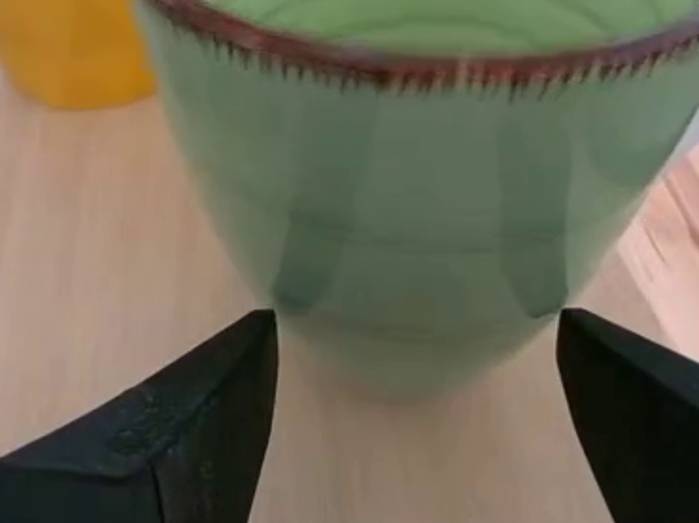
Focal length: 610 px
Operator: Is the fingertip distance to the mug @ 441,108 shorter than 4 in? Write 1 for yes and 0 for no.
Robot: 1
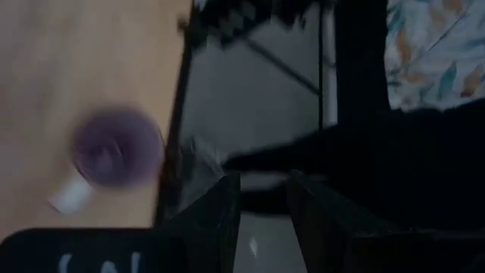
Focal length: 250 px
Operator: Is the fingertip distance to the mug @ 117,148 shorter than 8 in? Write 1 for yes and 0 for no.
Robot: 0
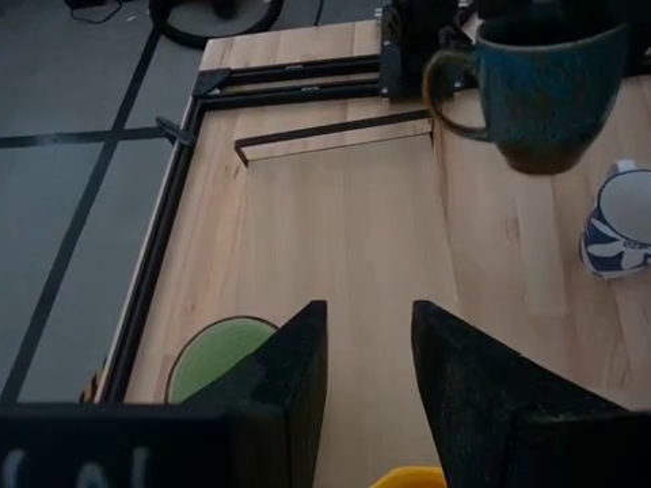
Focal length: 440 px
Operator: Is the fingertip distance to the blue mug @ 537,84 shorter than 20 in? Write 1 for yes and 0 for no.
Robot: 1
